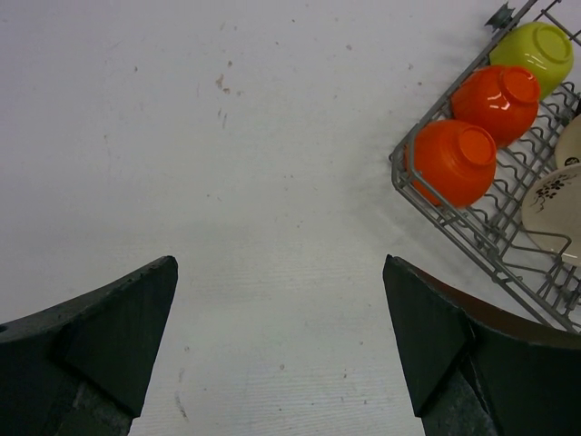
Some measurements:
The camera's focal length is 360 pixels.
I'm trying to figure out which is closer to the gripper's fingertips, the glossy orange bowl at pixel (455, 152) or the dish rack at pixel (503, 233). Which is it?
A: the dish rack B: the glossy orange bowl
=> B
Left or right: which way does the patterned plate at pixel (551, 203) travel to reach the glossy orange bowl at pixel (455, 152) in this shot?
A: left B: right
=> A
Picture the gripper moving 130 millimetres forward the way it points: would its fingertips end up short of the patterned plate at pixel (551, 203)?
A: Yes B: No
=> A
